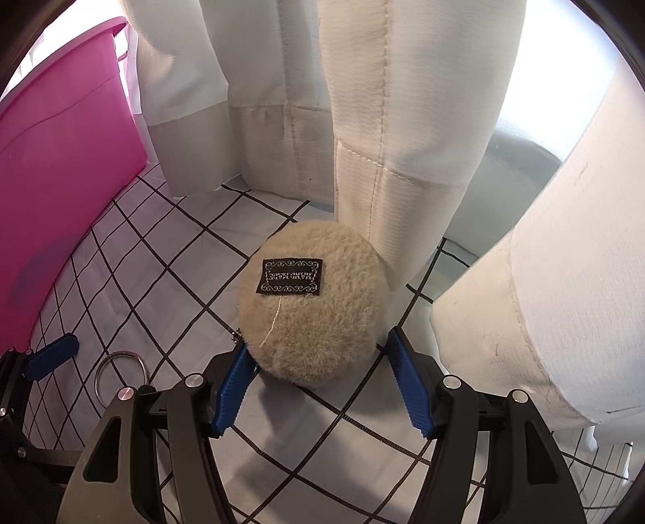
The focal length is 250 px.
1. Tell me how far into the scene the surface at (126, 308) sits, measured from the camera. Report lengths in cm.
approximately 13.2 centimetres
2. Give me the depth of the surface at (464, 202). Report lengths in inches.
approximately 5.1 inches
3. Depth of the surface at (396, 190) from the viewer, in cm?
approximately 7.3 centimetres
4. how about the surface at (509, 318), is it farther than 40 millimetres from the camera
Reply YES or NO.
YES
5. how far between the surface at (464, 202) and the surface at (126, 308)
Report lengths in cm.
approximately 23.1 centimetres
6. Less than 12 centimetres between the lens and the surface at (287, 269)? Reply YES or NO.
YES
